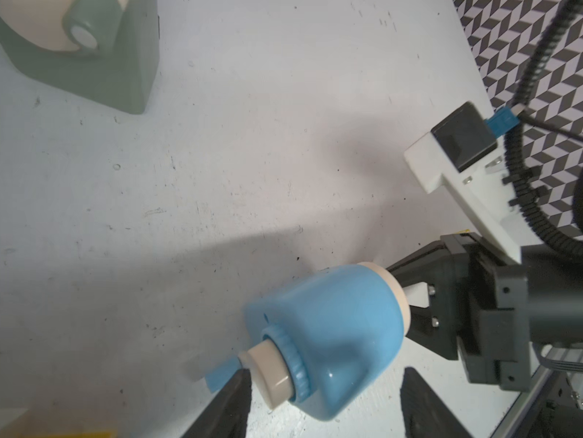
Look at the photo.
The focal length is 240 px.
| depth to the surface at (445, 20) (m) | 0.532 |
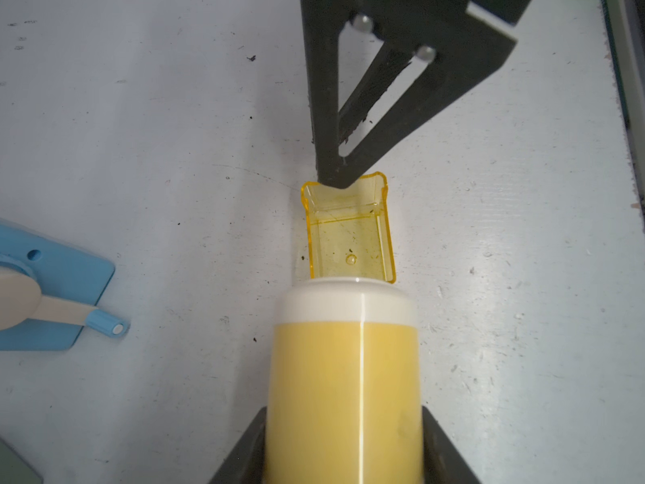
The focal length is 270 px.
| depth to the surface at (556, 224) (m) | 0.163 |
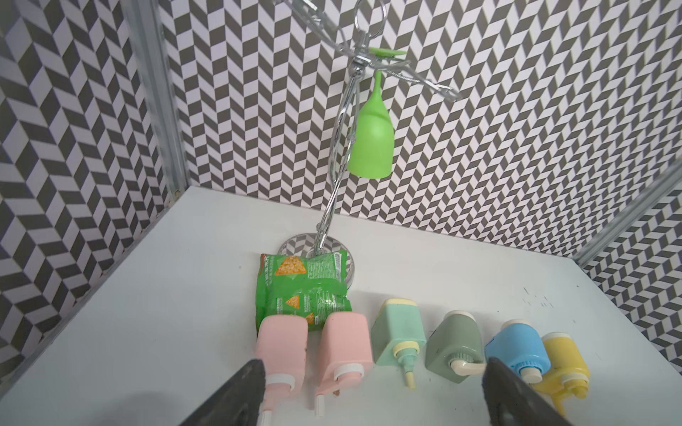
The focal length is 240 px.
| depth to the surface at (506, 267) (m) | 0.664 |
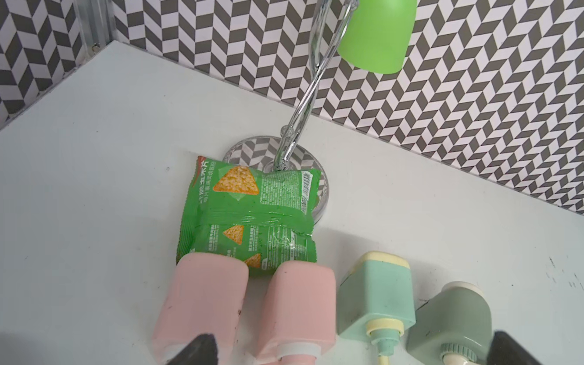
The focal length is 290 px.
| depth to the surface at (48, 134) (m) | 0.380 |
